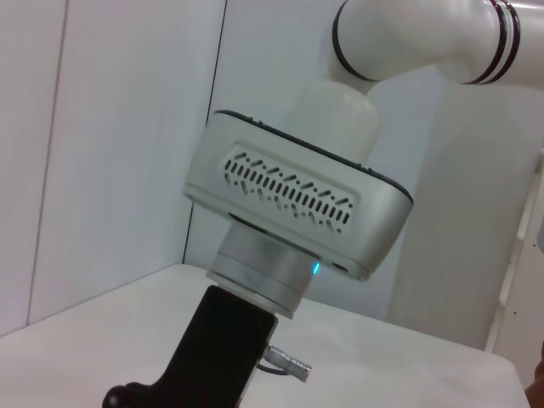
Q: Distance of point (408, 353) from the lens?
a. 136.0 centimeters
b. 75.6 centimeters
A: b
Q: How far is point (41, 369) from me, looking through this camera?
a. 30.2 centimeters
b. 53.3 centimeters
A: b
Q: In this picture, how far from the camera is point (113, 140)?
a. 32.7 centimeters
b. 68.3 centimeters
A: b
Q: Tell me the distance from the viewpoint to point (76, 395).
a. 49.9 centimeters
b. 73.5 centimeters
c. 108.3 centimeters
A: a
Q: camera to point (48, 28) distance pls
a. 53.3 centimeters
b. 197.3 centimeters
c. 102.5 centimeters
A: a
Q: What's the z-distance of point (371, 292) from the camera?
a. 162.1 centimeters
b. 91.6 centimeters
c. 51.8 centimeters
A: b
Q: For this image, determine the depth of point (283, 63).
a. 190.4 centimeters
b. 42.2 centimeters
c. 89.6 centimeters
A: c
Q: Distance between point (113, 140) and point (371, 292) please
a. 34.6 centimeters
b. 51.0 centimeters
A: b
